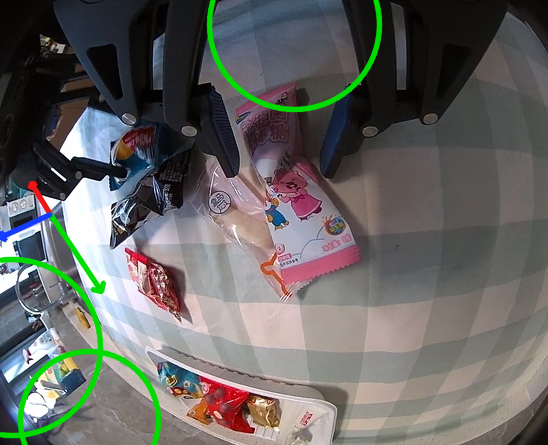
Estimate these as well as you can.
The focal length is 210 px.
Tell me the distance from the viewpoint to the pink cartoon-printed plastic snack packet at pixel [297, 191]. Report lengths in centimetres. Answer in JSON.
{"result_cm": 11.3}
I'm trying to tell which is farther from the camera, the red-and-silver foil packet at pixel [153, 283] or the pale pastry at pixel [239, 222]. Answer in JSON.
{"result": "red-and-silver foil packet"}
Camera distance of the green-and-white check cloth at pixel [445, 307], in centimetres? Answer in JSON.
{"result_cm": 13.4}
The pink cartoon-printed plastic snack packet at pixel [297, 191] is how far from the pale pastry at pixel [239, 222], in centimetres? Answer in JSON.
{"result_cm": 6.4}
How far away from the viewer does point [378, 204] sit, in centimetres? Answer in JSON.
{"result_cm": 13.7}
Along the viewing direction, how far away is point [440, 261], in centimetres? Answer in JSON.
{"result_cm": 12.9}
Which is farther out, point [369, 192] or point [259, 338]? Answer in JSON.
{"result": "point [259, 338]"}
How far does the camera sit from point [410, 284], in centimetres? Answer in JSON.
{"result_cm": 14.1}
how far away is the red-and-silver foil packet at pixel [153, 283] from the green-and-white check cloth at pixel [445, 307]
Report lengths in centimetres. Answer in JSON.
{"result_cm": 31.0}
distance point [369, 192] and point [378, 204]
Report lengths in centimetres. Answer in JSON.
{"result_cm": 1.1}
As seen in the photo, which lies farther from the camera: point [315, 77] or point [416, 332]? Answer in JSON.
{"result": "point [416, 332]"}
